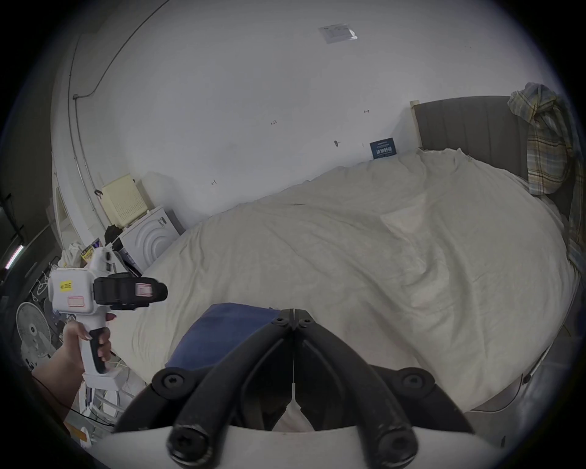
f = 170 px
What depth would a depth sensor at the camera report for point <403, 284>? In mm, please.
251 millimetres
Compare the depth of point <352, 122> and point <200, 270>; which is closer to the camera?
Point <200, 270>
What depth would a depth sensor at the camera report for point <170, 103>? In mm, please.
923 millimetres
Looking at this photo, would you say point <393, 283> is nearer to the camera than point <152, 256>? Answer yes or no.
Yes
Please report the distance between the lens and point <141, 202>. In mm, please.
1291 millimetres
